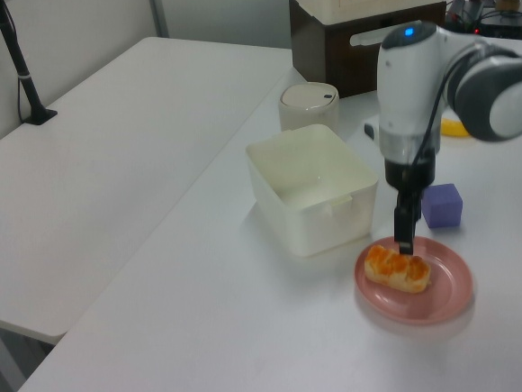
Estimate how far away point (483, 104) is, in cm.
65.3
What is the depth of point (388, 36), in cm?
72.2
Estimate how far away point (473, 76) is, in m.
0.673
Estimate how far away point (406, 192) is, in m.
0.817
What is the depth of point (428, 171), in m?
0.802
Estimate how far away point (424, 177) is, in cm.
80.4
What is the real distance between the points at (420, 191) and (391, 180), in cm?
7.5
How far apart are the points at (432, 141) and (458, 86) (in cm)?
9.6
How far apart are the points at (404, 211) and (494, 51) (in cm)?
25.1
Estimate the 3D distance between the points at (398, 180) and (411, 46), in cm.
21.0
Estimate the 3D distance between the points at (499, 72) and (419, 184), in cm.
21.5
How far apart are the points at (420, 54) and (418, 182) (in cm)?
20.0
